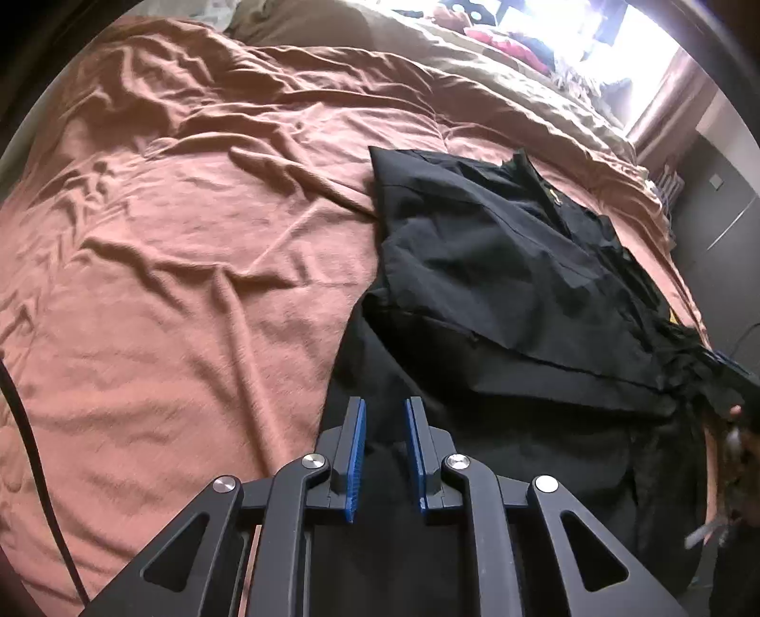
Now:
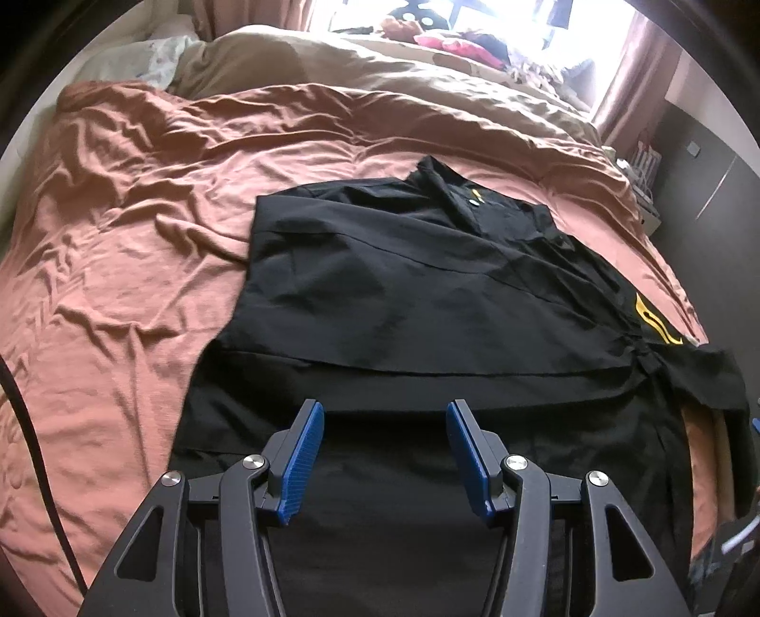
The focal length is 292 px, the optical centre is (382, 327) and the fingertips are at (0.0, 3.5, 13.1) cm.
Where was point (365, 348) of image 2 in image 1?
[522, 332]
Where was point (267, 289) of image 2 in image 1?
[416, 249]
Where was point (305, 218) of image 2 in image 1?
[445, 182]
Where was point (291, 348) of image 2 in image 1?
[460, 318]
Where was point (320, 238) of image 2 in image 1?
[462, 207]
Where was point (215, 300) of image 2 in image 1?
[341, 251]
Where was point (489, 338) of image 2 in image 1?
[601, 340]
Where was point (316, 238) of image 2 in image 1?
[457, 207]
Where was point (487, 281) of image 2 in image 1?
[595, 288]
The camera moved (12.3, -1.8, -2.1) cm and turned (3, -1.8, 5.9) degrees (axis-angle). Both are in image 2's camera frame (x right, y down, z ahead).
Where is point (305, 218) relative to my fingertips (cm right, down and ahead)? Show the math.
Same point in image 1: (445, 182)
Lens distortion: significant, but it mostly cancels in the depth
Corrected for the turn = (445, 182) rotated by (-3, 1.8, -5.9) degrees = (439, 194)
Disparity in x = 439 - 305 = 134 px
Pixels from centre = 439 - 382 = 57 px
Depth = (focal length · move right - pixels from centre · move ahead) / disparity = (292 · 12.3 - 57 · (-2.1)) / 134 = (3591.6 - (-119.7)) / 134 = 3711.3 / 134 = 27.7 cm
Right of the camera ≈ -7.9 cm
Down from the camera ≈ -11.2 cm
From the fingertips = (right, down, depth) - fingertips = (-7.9, -11.2, 27.7) - (0.0, 3.5, 13.1) = (-7.9, -14.7, 14.6) cm
Would the fingertips close on that exact spot? no
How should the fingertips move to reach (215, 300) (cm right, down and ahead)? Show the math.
Same point in image 1: (341, 251)
Lens distortion: too large to triangulate
Estimated depth ≈ 23.4 cm
Right of the camera ≈ -15.2 cm
Down from the camera ≈ -2.4 cm
From the fingertips = (right, down, depth) - fingertips = (-15.2, -2.4, 23.4) - (0.0, 3.5, 13.1) = (-15.2, -5.9, 10.3) cm
Would the fingertips close on that exact spot? no
